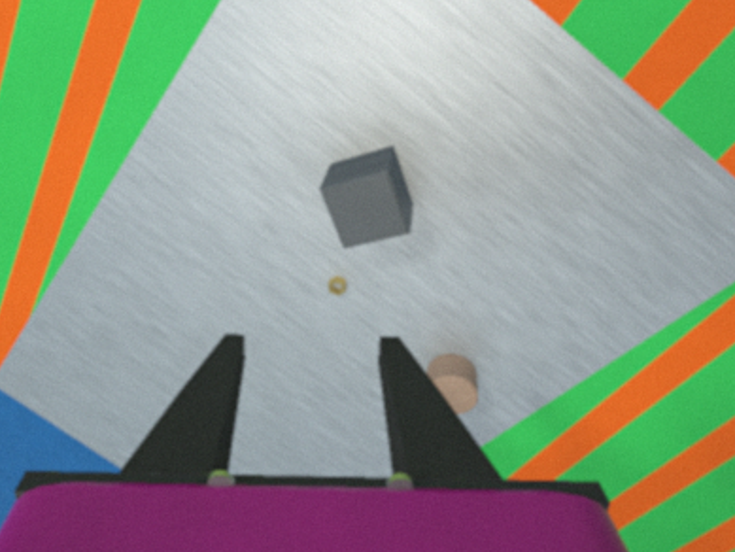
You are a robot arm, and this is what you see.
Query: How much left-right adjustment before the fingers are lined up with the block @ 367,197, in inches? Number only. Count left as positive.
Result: -1
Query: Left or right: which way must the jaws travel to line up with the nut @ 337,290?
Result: right
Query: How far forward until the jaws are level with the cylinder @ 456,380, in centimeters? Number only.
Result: 12
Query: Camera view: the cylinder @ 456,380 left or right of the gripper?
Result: right
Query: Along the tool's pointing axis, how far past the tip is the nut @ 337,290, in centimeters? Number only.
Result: 15
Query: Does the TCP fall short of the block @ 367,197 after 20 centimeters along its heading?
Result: No
